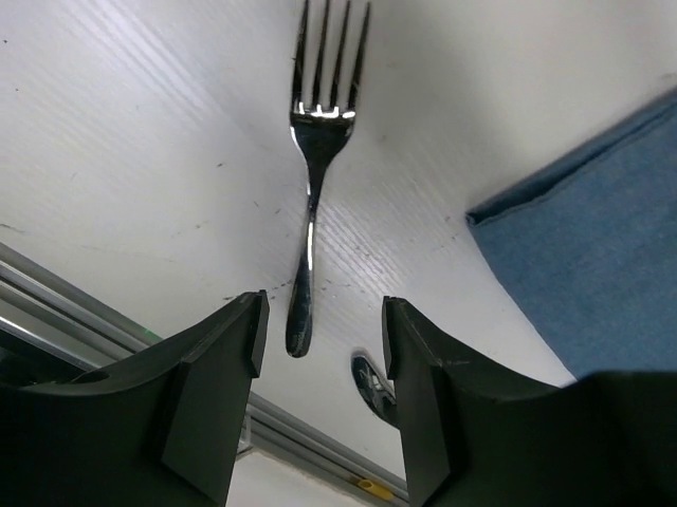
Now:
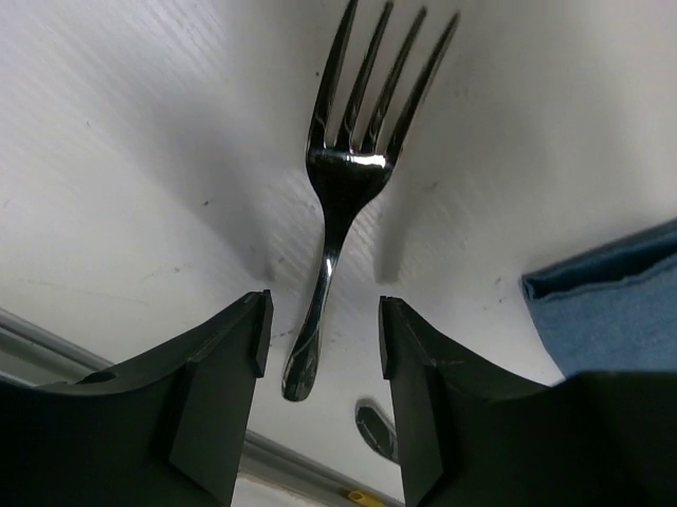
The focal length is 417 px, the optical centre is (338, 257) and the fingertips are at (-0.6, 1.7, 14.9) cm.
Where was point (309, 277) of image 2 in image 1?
[300, 225]
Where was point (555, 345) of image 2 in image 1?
[502, 272]
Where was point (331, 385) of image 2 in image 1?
[327, 335]
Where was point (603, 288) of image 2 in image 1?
[521, 208]
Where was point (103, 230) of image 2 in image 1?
[141, 195]
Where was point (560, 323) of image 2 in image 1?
[499, 247]
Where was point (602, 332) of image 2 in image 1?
[537, 256]
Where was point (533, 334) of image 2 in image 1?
[483, 263]
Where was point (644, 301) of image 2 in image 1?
[562, 224]
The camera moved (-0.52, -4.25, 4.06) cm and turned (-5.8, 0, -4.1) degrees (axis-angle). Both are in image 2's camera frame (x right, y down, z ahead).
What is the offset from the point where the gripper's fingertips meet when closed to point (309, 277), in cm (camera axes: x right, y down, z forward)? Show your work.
In image 1: (300, 225)
Lens distortion: small
With the camera's turn undone = (300, 225) rotated by (5.8, 0, 4.1) degrees = (303, 179)
Disparity in y = 179 − 277 = -98 px
Pixels from centre = 179 − 257 = -78 px
Depth = (focal length × move down − pixels from centre × move ahead) / disparity = (417 × (-4.25) − (-78) × 4.06) / (-98) = (-1772.25 − (-316.68)) / (-98) = -1455.57 / (-98) = 14.9 cm
Right of the camera = (x − centre x) × depth / focal length = (309 − 338) × 14.9 / 417 = -1.0 cm
Down from the camera = (y − centre y) × depth / focal length = (277 − 257) × 14.9 / 417 = 0.7 cm
Offset = (right, down, depth) − fingertips = (-1.0, 0.7, 14.9) − (-0.6, 1.7, 14.9) = (-0.4, -1.0, 0.0) cm
Between the fingers? maybe
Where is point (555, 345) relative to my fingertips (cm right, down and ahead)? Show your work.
In image 1: (502, 272)
Lens distortion: small
With the camera's turn undone = (502, 272) rotated by (5.8, 0, 4.1) degrees = (502, 241)
Disparity in y = 241 − 345 = -104 px
Pixels from centre = 241 − 257 = -16 px
Depth = (focal length × move down − pixels from centre × move ahead) / disparity = (417 × (-4.25) − (-16) × 4.06) / (-104) = (-1772.25 − (-64.96)) / (-104) = -1707.29 / (-104) = 16.4 cm
Right of the camera = (x − centre x) × depth / focal length = (555 − 338) × 16.4 / 417 = 8.5 cm
Down from the camera = (y − centre y) × depth / focal length = (345 − 257) × 16.4 / 417 = 3.5 cm
Offset = (right, down, depth) − fingertips = (8.5, 3.5, 16.4) − (-0.6, 1.7, 14.9) = (9.1, 1.8, 1.5) cm
Between the fingers? no
